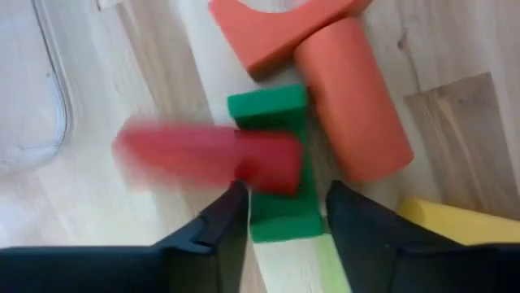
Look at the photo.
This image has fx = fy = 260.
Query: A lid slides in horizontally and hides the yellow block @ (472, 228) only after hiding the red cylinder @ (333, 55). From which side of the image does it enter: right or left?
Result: left
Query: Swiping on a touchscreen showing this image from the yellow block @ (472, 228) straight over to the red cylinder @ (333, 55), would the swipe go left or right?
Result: left
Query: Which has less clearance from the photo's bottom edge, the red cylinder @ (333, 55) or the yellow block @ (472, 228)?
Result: the yellow block
